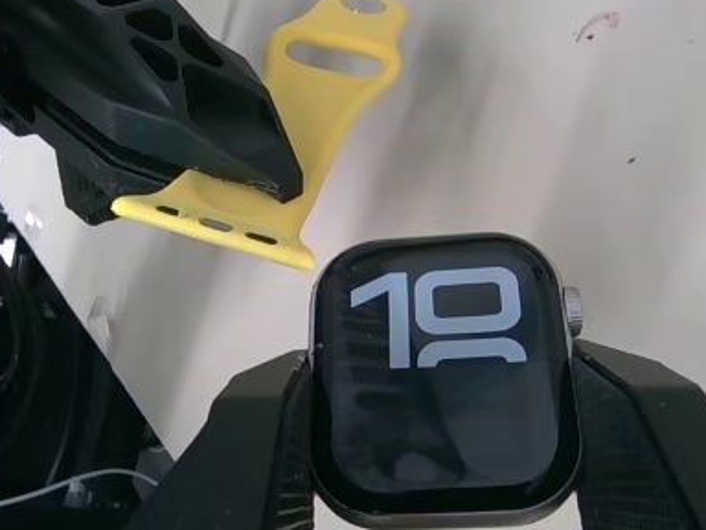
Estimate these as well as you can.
the spot at pixel (x=469, y=19) farther than the yellow strap seen at (x=318, y=105) by (centimeters): 5.6
farther from lens, the spot at pixel (x=425, y=129) or the spot at pixel (x=607, y=391): spot at pixel (x=425, y=129)
viewer distance to the spot at pixel (x=223, y=400) (centimeters): 8.3
the spot at pixel (x=273, y=529) ↔ the yellow strap seen at (x=318, y=105) distance (centimeters): 9.2
